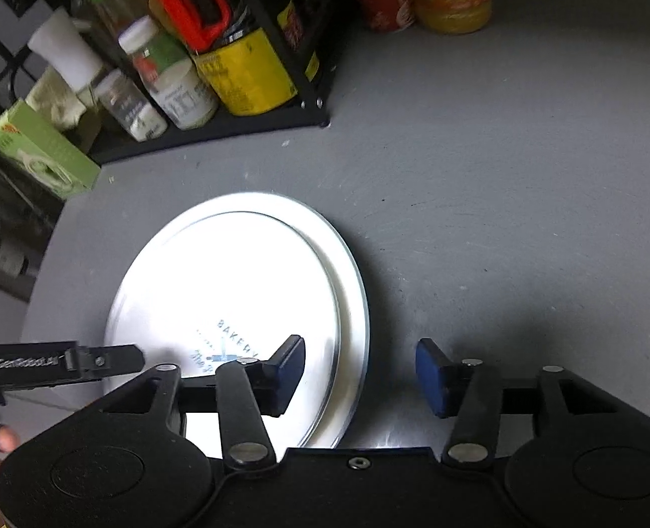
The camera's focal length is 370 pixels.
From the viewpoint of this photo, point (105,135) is 44 cm away.
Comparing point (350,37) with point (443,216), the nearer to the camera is point (443,216).
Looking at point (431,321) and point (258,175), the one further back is point (258,175).
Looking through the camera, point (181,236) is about 26 cm away.
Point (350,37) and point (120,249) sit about 34 cm from each other.
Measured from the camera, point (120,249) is 35 cm away.
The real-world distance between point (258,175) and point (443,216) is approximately 16 cm.
